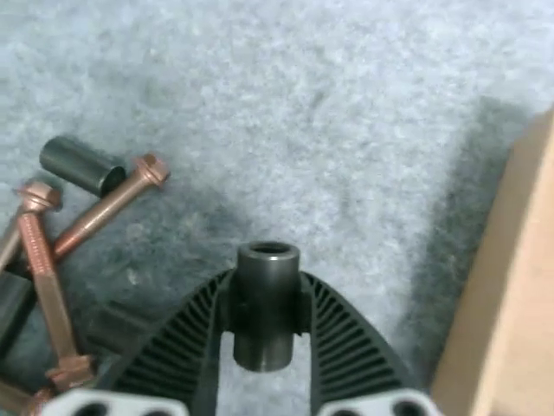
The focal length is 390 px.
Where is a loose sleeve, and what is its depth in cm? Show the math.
Location: (77, 165)
Edges: (44, 146), (118, 184)
Apparent span = sqrt((118 - 44)**2 + (184 - 146)**2) = 83 px
Actual span ~ 3.7 cm
Depth = focal length * actual span / apparent span = 390 * 3.7 / 83 = 17.4 cm
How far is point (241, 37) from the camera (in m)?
0.229
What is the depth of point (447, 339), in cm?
17.3
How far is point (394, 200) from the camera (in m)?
0.197
